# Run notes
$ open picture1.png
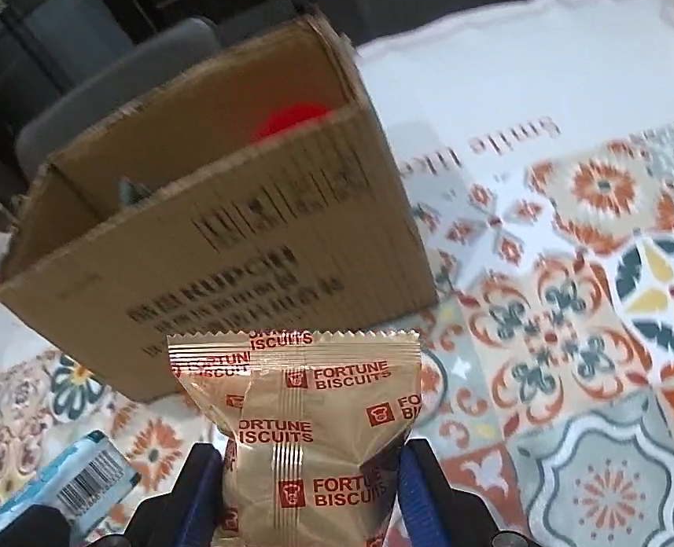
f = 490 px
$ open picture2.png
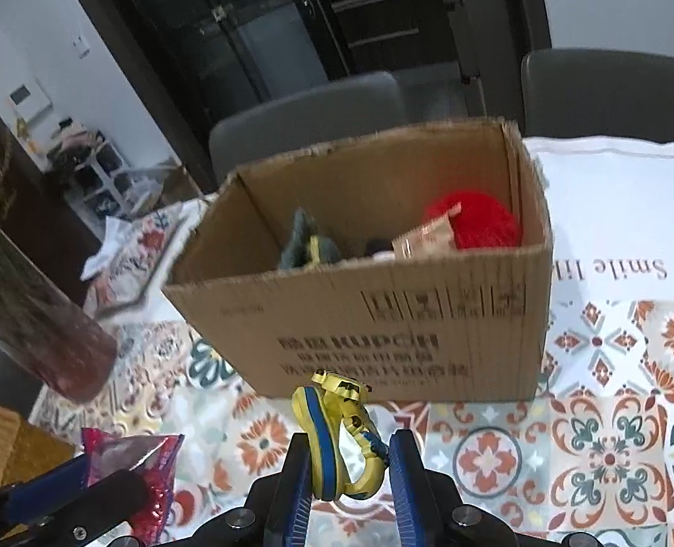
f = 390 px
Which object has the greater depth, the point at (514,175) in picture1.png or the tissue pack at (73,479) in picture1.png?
The point at (514,175) in picture1.png
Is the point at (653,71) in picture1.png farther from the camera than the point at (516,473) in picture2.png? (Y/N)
Y
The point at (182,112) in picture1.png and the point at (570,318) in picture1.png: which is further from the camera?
The point at (182,112) in picture1.png
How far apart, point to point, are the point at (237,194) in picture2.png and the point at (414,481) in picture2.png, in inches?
Roughly 11.6 inches
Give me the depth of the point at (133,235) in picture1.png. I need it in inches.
Roughly 8.5 inches
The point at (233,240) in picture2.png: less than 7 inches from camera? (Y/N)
N
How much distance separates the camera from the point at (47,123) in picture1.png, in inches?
Roughly 23.3 inches
